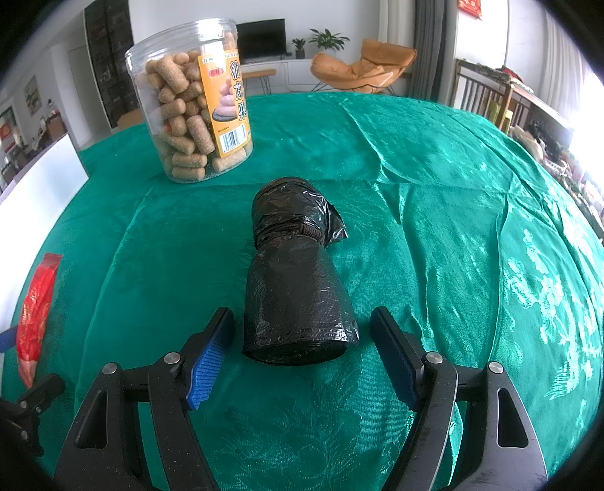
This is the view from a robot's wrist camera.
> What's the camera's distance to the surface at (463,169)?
Depth: 22.2 cm.
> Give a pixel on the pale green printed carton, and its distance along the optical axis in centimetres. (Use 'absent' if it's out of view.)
absent
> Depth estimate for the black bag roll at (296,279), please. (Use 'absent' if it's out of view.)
The black bag roll at (296,279) sits about 9.8 cm away.
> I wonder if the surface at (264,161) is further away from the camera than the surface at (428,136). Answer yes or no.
no
